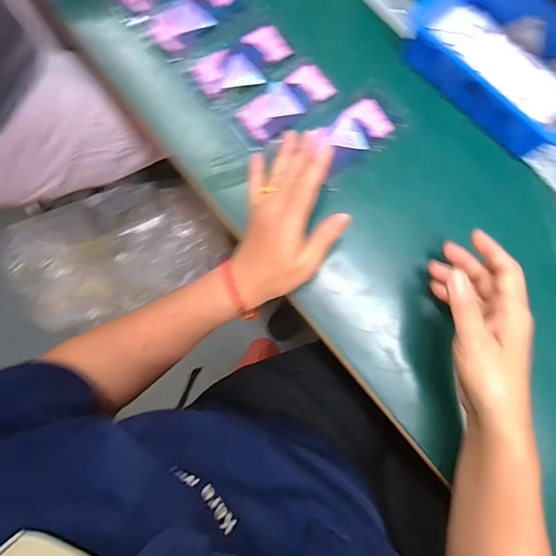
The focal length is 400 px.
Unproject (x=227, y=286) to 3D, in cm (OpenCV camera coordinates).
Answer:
(-4.3, 0.5, 37.8)

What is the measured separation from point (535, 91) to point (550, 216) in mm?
135

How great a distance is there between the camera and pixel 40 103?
23.13 inches

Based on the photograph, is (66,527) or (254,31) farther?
(254,31)

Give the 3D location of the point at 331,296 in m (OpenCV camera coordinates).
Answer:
(0.058, 0.017, 0.416)

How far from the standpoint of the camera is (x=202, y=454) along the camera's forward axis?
28.8 cm

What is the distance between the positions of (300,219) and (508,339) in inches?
7.51

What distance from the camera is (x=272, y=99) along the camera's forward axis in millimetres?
426

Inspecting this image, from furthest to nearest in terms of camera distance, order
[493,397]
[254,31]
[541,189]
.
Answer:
[254,31] → [541,189] → [493,397]

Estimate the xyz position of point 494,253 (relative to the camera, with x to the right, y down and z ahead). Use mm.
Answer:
(180, -21, 310)

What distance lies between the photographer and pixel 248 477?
11.55 inches

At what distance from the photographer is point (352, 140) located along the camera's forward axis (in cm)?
40.8

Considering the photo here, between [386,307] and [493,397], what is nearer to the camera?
[493,397]

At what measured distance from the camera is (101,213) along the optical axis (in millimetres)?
875

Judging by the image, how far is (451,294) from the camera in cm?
29.8

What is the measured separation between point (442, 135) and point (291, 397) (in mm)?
381

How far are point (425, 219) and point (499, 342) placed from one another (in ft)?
0.553

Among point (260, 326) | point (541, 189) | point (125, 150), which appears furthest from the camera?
point (260, 326)

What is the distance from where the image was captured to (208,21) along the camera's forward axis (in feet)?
1.453

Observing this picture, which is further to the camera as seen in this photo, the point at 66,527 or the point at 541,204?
the point at 541,204

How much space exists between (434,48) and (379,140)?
10.9cm

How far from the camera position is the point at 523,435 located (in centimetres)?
28.1

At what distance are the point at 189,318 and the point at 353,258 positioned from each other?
174mm
